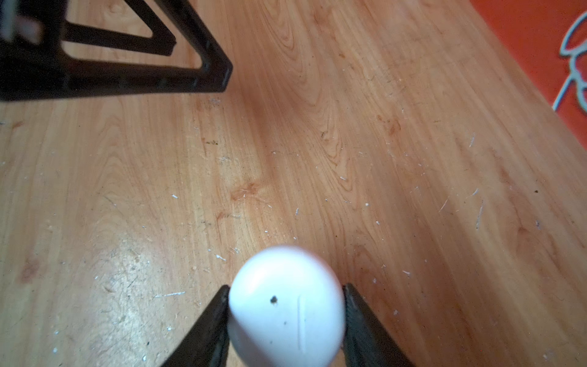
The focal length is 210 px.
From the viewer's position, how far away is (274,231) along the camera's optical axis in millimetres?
185

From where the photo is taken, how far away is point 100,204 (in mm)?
178

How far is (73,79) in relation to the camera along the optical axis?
0.068 m

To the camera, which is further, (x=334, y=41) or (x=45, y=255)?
(x=334, y=41)

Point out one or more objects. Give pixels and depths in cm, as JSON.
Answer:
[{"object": "counter", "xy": [413, 159], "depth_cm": 22.9}]

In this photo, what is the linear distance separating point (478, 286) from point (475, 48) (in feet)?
1.059

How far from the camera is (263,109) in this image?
23.1 cm

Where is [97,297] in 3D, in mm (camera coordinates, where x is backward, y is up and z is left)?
(-155, -85, 143)

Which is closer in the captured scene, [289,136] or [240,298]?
[240,298]

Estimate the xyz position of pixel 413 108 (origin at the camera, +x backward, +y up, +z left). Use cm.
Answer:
(-25.5, 8.0, -15.8)

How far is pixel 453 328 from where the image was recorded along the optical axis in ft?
0.569

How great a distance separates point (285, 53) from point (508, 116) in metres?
0.301

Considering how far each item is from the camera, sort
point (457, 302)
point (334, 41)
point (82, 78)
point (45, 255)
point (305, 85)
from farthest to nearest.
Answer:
point (334, 41)
point (305, 85)
point (457, 302)
point (45, 255)
point (82, 78)

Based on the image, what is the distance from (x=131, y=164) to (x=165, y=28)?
0.115m

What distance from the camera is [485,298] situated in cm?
18.5

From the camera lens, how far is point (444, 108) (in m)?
0.261

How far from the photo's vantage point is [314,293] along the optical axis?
0.080 meters

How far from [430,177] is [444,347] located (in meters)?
0.144
